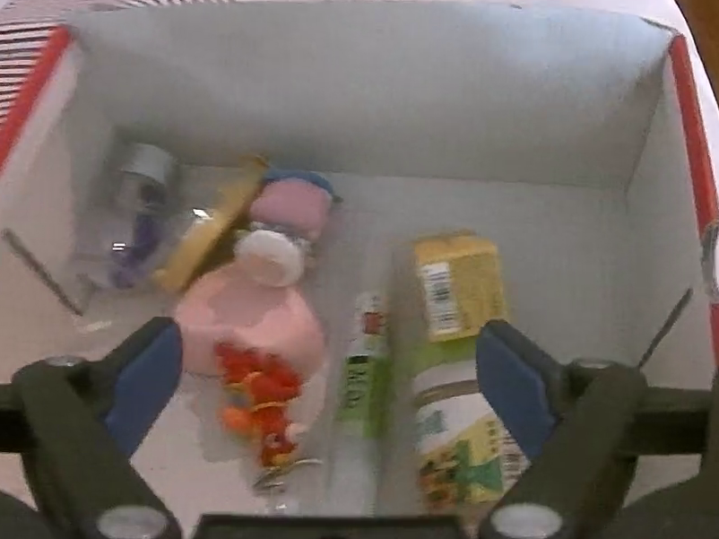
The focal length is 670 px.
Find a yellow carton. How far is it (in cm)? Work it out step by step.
Pixel: (458, 279)
Edge pixels: (420, 294), (501, 277)
Span in pixels = sqrt((501 - 420)^2 + (294 - 277)^2) = 83 px
Real span ≈ 2.9 cm
Depth = focal length * real span / span in pixels = 670 * 2.9 / 83 = 23.4 cm
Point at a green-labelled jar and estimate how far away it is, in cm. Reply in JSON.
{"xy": [458, 422], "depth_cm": 22.2}
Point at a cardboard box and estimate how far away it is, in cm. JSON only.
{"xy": [643, 139], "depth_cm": 28.6}
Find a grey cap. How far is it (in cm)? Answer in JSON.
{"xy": [139, 180], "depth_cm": 32.6}
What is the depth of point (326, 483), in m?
0.25
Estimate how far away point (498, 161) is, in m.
0.32
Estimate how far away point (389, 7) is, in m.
0.27
